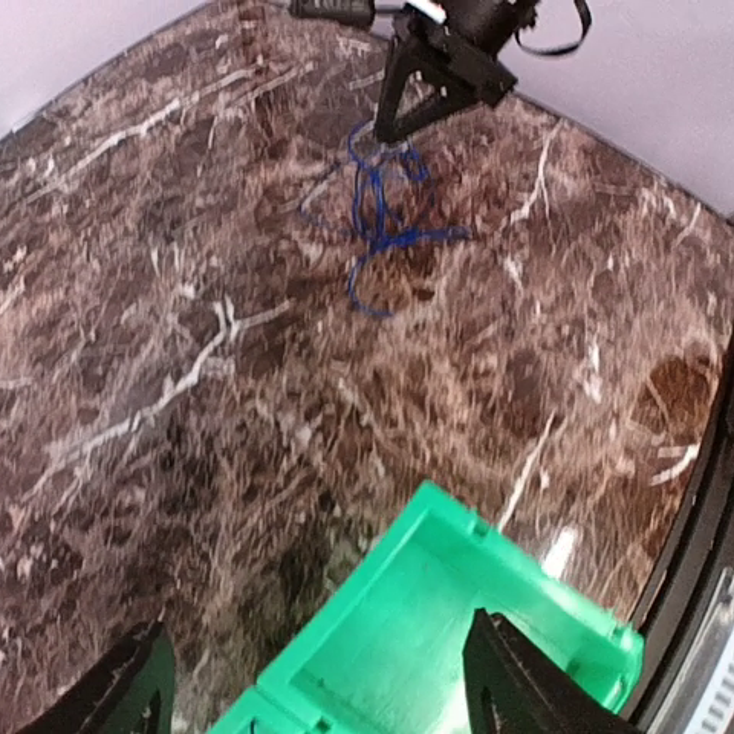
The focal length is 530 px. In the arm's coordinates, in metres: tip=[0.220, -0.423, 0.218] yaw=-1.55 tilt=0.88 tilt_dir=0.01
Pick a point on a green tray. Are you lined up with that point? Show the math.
Green tray: at (373, 665)
Where the gripper would land if lowered straight down: (317, 628)
Offset right in the picture ≈ 0.031 m
Offset up in the picture ≈ -0.027 m
Picture right, in the arm's axes = (cos(yaw), sin(yaw)) = (cos(-1.55), sin(-1.55)) = (0.021, -1.000)
Picture up, in the arm's axes = (-sin(yaw), cos(yaw)) = (1.000, 0.021)
Move = offset right × picture right + offset up × picture up = 0.031 × (0.021, -1.000) + (-0.027) × (1.000, 0.021) = (-0.026, -0.032) m
Target = tip + move = (0.220, -0.423) + (-0.026, -0.032) = (0.194, -0.455) m
Distance to move = √((-0.026)² + (-0.032)²) = 0.041 m
Lined up (within 0.02 m)? 0.041 ≥ 0.02, so no
